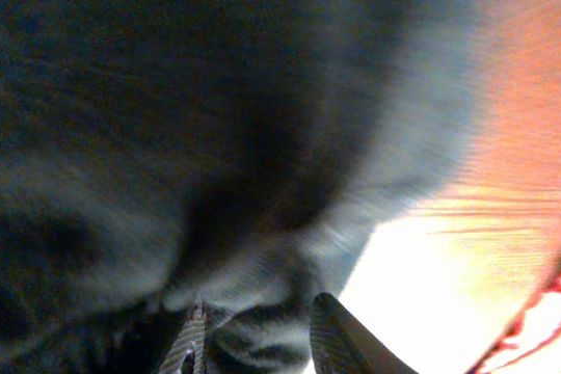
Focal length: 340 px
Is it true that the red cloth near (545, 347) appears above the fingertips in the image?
no

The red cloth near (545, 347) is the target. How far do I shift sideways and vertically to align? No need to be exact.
24 cm to the right, 17 cm down

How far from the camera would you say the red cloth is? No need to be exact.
28 cm

